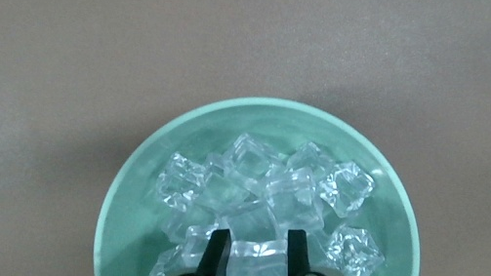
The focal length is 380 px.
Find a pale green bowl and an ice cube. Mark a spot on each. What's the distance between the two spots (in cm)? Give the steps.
Pale green bowl: at (130, 239), depth ≈ 16.8 cm
Ice cube: at (180, 180), depth ≈ 17.6 cm
Difference across the image ≈ 3.2 cm
Depth difference = 17.6 - 16.8 = 0.8 cm
Straight-line distance = sqrt(difference across the image^2 + depth difference^2) = sqrt(3.2^2 + 0.8^2) = 3.3 cm
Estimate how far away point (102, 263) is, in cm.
15.5
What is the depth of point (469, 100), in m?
0.207
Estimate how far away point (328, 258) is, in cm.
17.4
